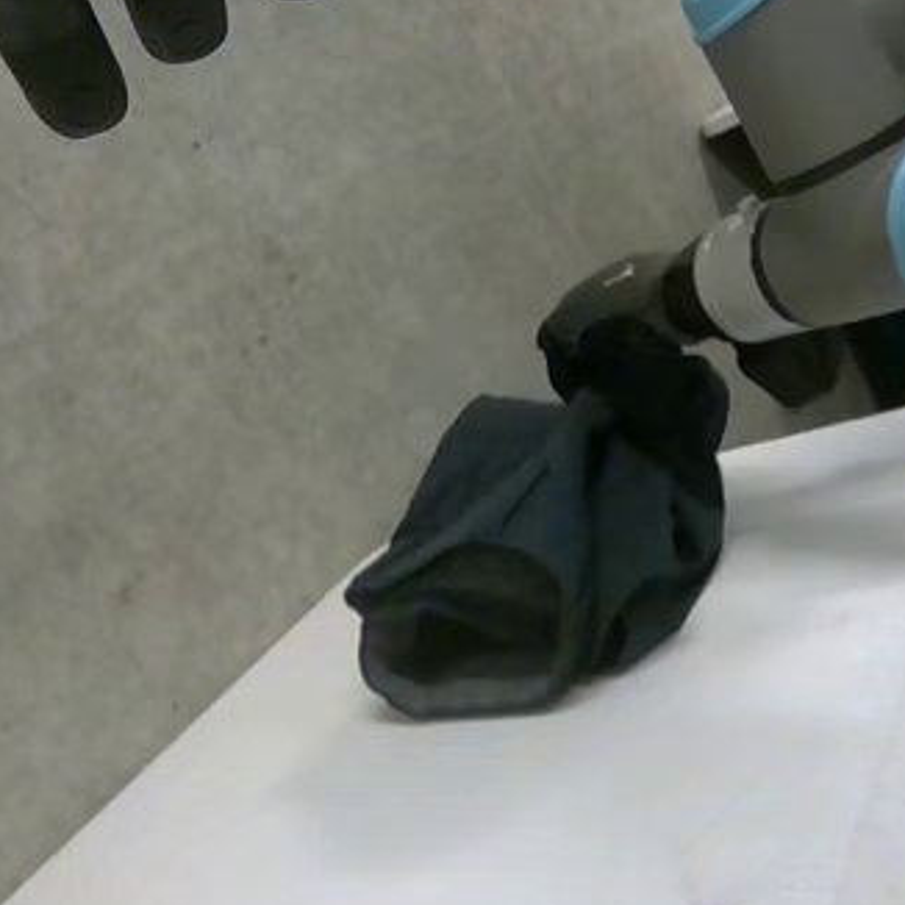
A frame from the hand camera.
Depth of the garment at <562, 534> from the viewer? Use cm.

It's 56 centimetres away.

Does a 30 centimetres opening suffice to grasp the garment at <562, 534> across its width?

yes

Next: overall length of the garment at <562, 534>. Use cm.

24 centimetres end to end.

